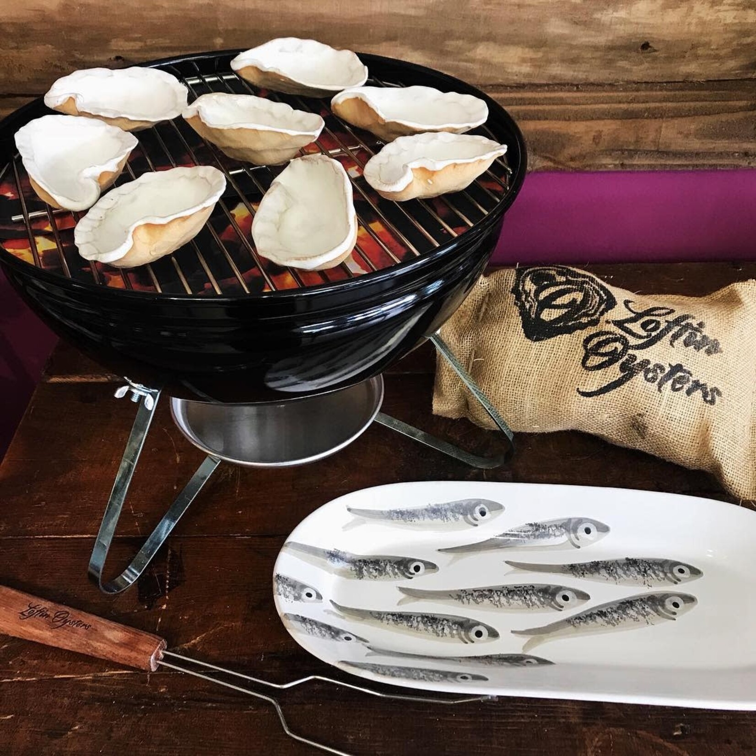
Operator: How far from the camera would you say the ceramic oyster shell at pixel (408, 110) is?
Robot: 73.7 centimetres
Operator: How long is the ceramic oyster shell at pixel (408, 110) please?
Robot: 11.0 centimetres
